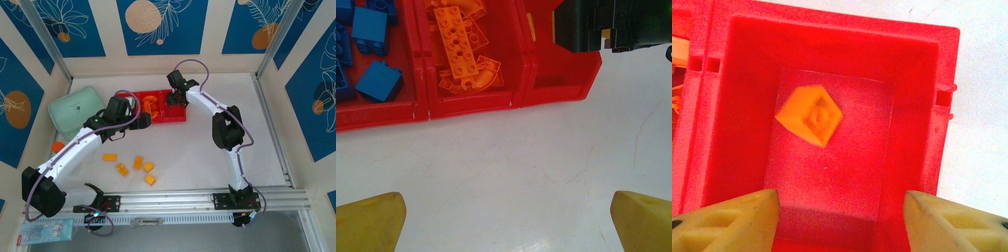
- I need the actual distance from the point at <568, 236> to the tray at <467, 107>, not the on-screen one. (Unit: cm) Round it.
- 24 cm
- I need the actual distance from the point at <379, 189> to the point at <584, 102>, not the on-screen one. (Unit: cm) Round it.
- 34 cm
- I need the actual distance from the point at <430, 125> to the point at <483, 160>, not the on-screen one. (Unit: cm) Round it.
- 8 cm
- I need the actual distance from the point at <473, 63> to the point at <364, 21>, not the on-screen one. (Unit: cm) Round it.
- 13 cm
- How do the point at <568, 236> and the point at <364, 21> compare, which is closer to the camera?
- the point at <364, 21>
- i need the depth for the tray at <467, 107>
(Unit: cm) Round it.
- 25 cm
- Seen from the camera, which is farther off, the point at <430, 125> or the point at <584, 102>?
- the point at <584, 102>
